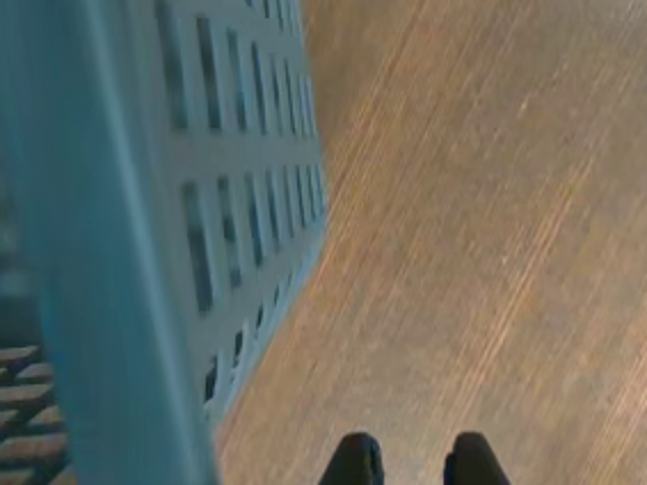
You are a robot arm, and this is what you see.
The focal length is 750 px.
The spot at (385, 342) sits 14.5 inches from the camera.
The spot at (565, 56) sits 12.9 inches from the camera.
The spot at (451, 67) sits 13.4 inches from the camera.
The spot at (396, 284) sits 14.3 inches from the camera.
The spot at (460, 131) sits 13.6 inches from the camera.
